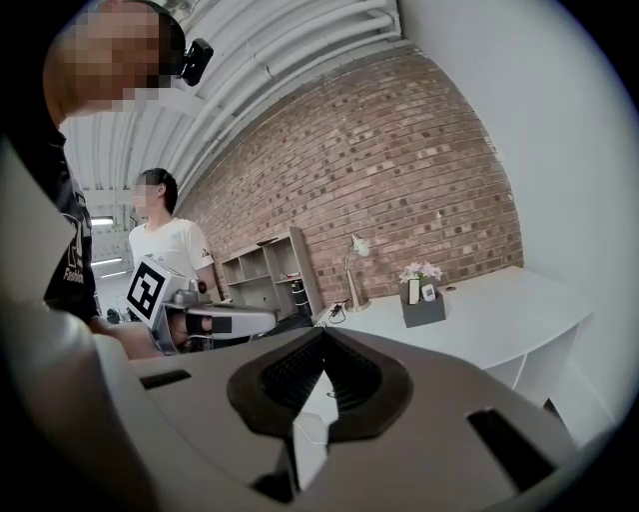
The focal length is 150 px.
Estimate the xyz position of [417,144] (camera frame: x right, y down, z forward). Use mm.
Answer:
(551, -639, 673)

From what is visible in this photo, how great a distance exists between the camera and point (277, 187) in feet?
3.575

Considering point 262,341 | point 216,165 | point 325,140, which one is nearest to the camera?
point 262,341

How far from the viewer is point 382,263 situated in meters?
0.863

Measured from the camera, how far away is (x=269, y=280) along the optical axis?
1229mm

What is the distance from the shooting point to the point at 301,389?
0.072m

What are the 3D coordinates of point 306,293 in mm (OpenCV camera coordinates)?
(-106, 246, 937)

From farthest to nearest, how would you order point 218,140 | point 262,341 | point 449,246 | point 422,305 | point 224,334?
point 218,140 → point 449,246 → point 422,305 → point 224,334 → point 262,341

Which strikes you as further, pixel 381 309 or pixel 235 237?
pixel 235 237

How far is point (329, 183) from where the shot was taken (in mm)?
921

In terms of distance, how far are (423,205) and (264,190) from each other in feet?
3.790

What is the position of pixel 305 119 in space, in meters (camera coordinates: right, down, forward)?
(-0.134, -1.027, 0.917)

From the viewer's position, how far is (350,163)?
84.9cm

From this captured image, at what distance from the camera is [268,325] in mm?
153

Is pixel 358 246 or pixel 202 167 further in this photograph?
pixel 202 167

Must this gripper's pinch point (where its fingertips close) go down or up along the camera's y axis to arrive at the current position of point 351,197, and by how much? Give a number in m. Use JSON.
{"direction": "up", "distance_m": 0.403}

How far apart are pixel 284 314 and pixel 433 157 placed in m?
1.387

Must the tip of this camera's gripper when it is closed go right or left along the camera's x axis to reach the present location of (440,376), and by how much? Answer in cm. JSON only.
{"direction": "right", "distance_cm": 5.4}

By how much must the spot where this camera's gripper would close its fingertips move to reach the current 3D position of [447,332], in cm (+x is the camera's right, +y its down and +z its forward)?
(44.0, 21.6, 29.3)

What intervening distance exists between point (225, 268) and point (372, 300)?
4.315ft

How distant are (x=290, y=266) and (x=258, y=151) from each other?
1.056 meters

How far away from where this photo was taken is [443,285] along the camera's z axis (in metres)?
0.728

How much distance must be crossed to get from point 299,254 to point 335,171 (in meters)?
0.585

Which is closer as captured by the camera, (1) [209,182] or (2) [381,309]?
(2) [381,309]

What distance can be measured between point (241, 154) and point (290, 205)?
85.0cm

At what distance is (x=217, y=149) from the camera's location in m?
1.305

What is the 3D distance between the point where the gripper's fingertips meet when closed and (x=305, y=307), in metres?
0.898
